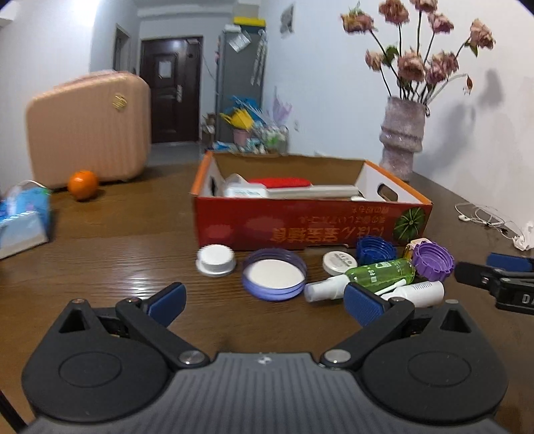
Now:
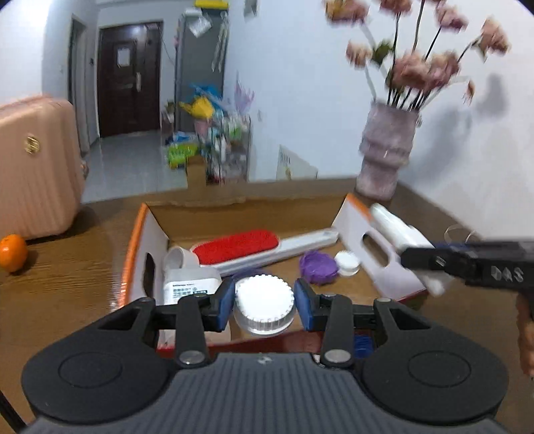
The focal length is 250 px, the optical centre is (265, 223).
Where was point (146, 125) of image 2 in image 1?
[185, 136]
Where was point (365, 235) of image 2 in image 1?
[381, 185]
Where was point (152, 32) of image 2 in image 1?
[192, 47]
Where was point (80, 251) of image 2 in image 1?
[147, 188]
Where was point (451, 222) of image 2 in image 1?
[464, 201]
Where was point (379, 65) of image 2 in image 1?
[389, 66]
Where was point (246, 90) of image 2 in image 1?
[284, 103]
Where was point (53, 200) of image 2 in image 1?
[129, 148]
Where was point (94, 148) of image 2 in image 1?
hidden
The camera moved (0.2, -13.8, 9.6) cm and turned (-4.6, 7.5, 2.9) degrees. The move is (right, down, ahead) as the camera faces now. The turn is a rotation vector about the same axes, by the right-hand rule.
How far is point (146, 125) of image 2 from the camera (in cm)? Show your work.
Same point in image 1: (185, 136)
Lens distortion: too large to triangulate
Depth ≈ 399.7 cm
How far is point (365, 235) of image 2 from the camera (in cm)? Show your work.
Same point in image 1: (381, 185)
Lens distortion: too large to triangulate
Depth ≈ 37.5 cm
